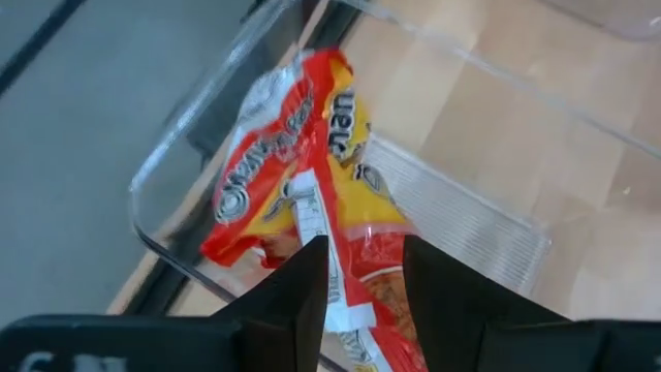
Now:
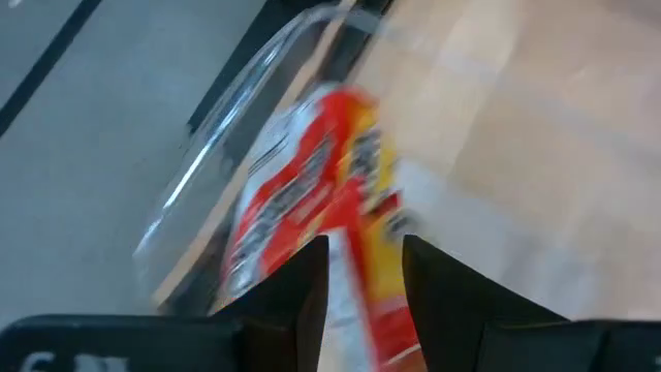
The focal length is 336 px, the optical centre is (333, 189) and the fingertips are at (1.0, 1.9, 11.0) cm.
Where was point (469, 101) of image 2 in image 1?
[440, 83]
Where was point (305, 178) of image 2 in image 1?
[287, 131]
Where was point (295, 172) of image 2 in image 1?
[279, 125]
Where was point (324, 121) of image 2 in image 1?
[308, 81]
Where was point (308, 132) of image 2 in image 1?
[292, 91]
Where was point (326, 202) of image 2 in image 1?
[305, 150]
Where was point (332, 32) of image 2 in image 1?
[323, 5]
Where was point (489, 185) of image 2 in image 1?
[454, 160]
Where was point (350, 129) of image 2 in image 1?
[331, 85]
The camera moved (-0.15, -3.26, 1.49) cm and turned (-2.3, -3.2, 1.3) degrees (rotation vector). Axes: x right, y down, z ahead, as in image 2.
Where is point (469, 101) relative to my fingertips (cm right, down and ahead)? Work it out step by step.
In image 1: (440, 83)
Lens distortion: small
With the camera's turn undone = (440, 83) rotated by (2.3, 3.2, -1.3) degrees = (460, 63)
Shift in y = 63 - 101 = -38 px
Pixels from centre = 63 - 189 = -126 px
Depth = (focal length * move down - pixels from centre * move ahead) / shift = (336 * (-3.26) - (-126) * 1.49) / (-38) = (-1095.36 - (-187.74)) / (-38) = -907.62 / (-38) = 23.9 cm
Right of the camera = (x - centre x) * depth / focal length = (469 - 333) * 23.9 / 336 = 9.7 cm
Down from the camera = (y - centre y) * depth / focal length = (101 - 189) * 23.9 / 336 = -6.3 cm
From the fingertips = (right, down, depth) - fingertips = (9.7, -6.3, 23.9) - (1.0, 1.9, 11.0) = (8.7, -8.2, 12.9) cm
Between the fingers? no
